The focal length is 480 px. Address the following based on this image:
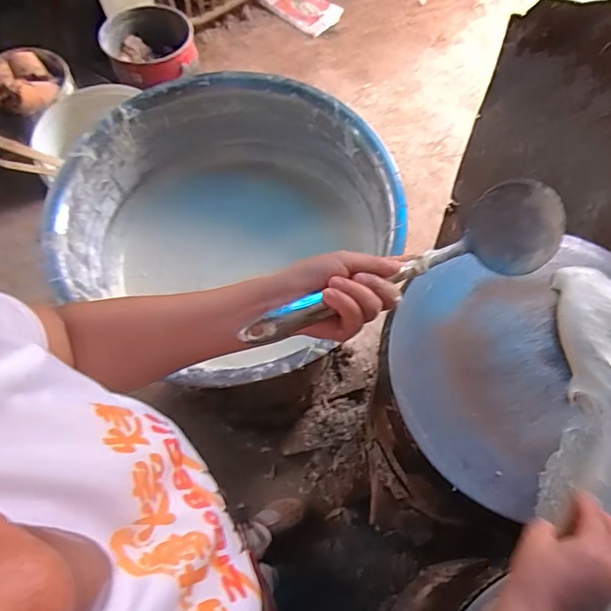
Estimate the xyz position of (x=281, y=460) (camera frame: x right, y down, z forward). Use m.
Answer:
(-0.067, 0.446, 1.356)

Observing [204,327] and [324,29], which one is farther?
[324,29]

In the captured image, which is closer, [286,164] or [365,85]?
[286,164]

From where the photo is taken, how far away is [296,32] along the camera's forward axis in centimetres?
243.1

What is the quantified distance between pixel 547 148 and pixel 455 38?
1.620 m

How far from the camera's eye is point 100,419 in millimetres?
315

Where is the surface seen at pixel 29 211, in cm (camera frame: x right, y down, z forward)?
(-106.3, -35.5, 204.7)

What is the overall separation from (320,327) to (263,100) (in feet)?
2.194

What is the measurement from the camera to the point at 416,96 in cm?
209.5

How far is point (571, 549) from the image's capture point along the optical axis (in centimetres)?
35.3

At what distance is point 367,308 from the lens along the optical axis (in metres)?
0.412

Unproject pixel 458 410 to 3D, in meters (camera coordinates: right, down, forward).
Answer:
(0.175, 0.120, 0.526)

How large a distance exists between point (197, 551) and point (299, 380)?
2.978ft

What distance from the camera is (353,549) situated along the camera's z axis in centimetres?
124.1

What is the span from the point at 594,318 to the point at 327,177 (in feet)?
2.023

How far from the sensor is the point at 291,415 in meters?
1.288

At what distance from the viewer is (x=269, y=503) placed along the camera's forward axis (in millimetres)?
1306

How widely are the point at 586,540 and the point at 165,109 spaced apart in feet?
3.090

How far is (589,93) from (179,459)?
32.68 inches

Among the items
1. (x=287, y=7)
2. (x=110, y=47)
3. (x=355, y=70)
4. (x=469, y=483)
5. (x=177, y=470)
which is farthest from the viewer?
(x=287, y=7)

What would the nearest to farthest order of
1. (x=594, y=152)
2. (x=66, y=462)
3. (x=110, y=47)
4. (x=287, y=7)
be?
(x=66, y=462) → (x=594, y=152) → (x=110, y=47) → (x=287, y=7)

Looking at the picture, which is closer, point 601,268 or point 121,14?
point 601,268

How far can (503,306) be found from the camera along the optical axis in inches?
22.62
